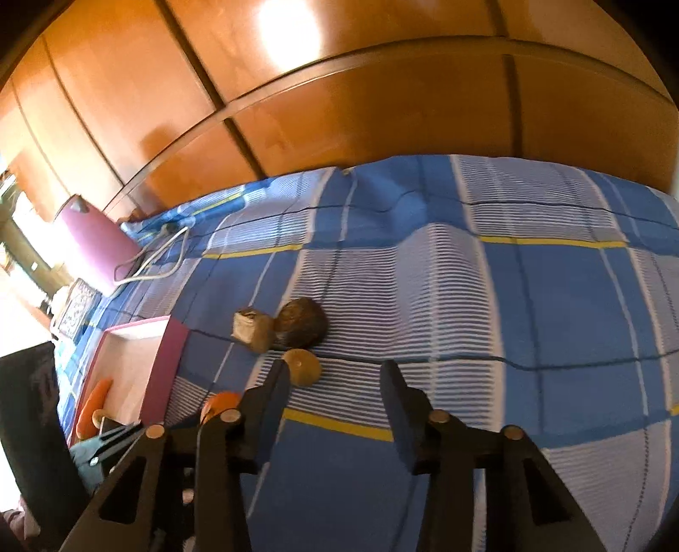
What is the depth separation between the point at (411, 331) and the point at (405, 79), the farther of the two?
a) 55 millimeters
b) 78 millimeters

a) 55 millimeters

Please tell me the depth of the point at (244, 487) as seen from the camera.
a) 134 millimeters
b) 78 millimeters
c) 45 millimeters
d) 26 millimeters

a) 134 millimeters

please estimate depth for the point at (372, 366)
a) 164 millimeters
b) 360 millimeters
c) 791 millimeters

a) 164 millimeters

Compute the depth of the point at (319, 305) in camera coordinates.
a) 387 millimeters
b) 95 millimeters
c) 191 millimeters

c) 191 millimeters

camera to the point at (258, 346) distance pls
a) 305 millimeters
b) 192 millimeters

b) 192 millimeters

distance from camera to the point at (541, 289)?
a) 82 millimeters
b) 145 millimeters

b) 145 millimeters

